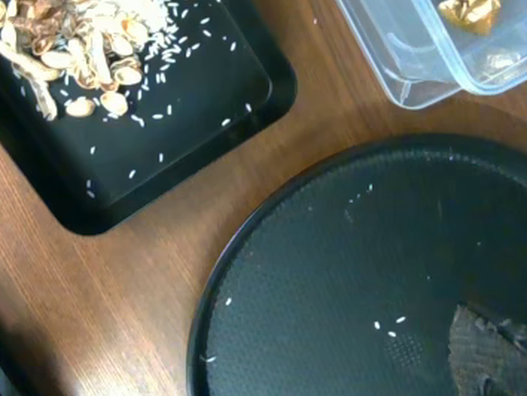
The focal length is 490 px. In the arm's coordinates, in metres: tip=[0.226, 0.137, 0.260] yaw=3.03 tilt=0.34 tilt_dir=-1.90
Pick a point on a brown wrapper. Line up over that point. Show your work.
Brown wrapper: at (471, 9)
Spot straight below the gripper: (189, 161)
Error right in the picture ≈ 0.198 m
Error up in the picture ≈ 0.111 m
Picture right, in the arm's axes = (cos(yaw), sin(yaw)) = (cos(3.03), sin(3.03)) = (-0.994, 0.111)
Picture up, in the arm's axes = (-sin(yaw), cos(yaw)) = (-0.111, -0.994)
Move = error right * picture right + error up * picture up = 0.198 * (-0.994, 0.111) + 0.111 * (-0.111, -0.994) = (-0.209, -0.088) m
Goal = tip + move = (0.226, 0.137) + (-0.209, -0.088) = (0.017, 0.049) m
Length of the move = sqrt((-0.209)^2 + (-0.088)^2) = 0.227 m
Lined up before the move (within 0.02 m)? 0.227 >= 0.02, so no
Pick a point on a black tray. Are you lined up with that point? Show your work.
Black tray: at (235, 85)
Spot straight below the gripper: (189, 161)
Error right in the picture ≈ 0.034 m
Error up in the picture ≈ 0.056 m
Picture right, in the arm's axes = (cos(yaw), sin(yaw)) = (cos(3.03), sin(3.03)) = (-0.994, 0.111)
Picture up, in the arm's axes = (-sin(yaw), cos(yaw)) = (-0.111, -0.994)
Move = error right * picture right + error up * picture up = 0.034 * (-0.994, 0.111) + 0.056 * (-0.111, -0.994) = (-0.040, -0.052) m
Goal = tip + move = (0.226, 0.137) + (-0.040, -0.052) = (0.186, 0.085) m
Length of the move = sqrt((-0.040)^2 + (-0.052)^2) = 0.066 m
Lined up (within 0.02 m)? 0.066 >= 0.02, so no
